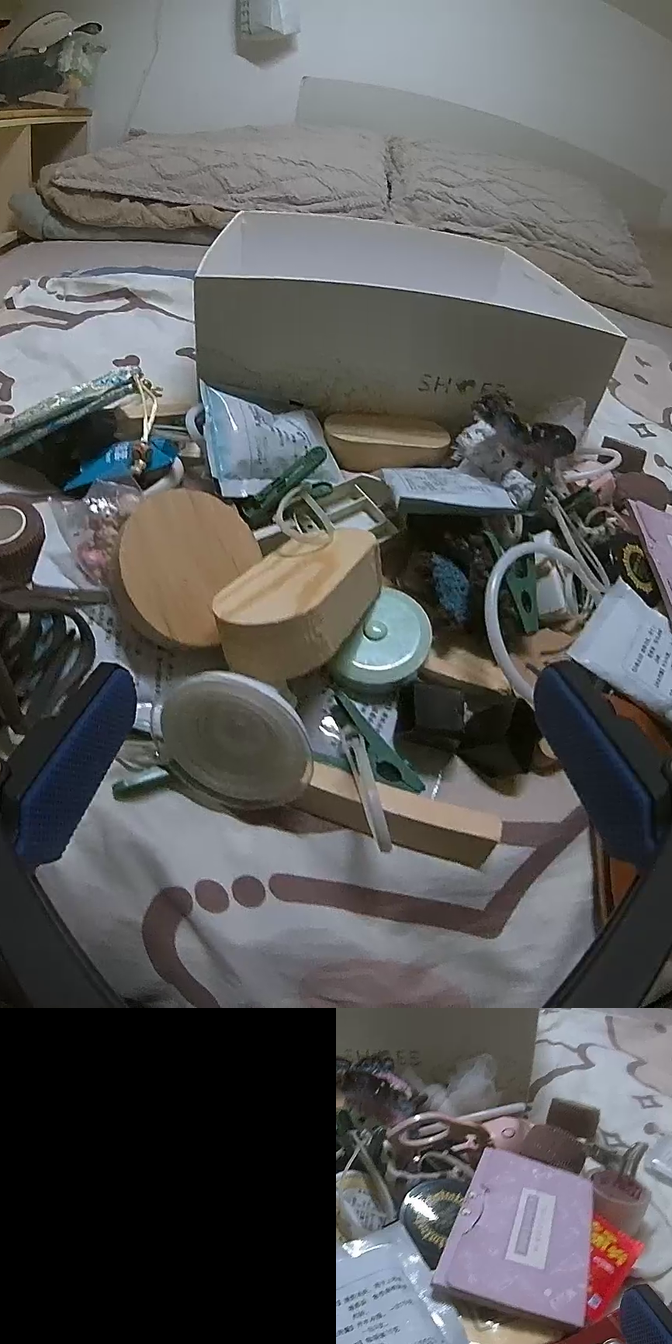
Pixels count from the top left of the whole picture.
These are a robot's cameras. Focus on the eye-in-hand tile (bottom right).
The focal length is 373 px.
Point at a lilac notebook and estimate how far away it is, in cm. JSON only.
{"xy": [514, 1241], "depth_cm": 16.9}
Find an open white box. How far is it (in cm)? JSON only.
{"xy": [372, 1031], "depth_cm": 27.1}
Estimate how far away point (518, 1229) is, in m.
0.175
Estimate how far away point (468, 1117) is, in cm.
22.6
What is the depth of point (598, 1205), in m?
0.205
